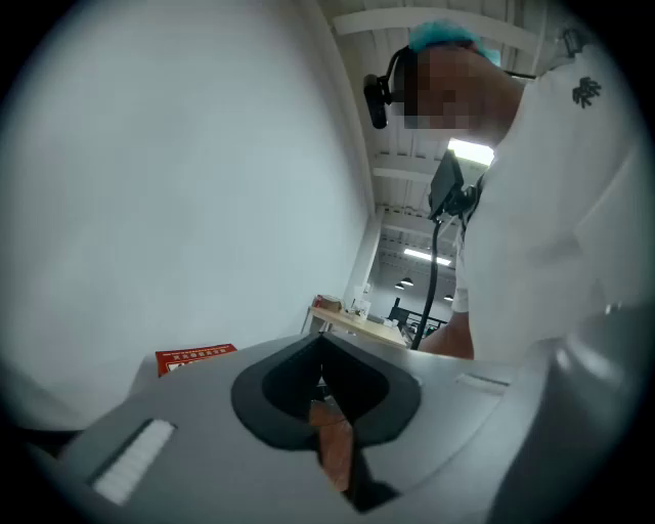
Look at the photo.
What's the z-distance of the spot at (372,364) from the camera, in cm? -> 6 centimetres or so.
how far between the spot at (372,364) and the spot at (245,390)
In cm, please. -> Just about 6 centimetres.
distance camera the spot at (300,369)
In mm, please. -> Its depth is about 78 millimetres.
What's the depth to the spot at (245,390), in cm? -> 4 centimetres from the camera.
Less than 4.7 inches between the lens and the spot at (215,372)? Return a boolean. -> True
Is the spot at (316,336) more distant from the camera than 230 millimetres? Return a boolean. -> False
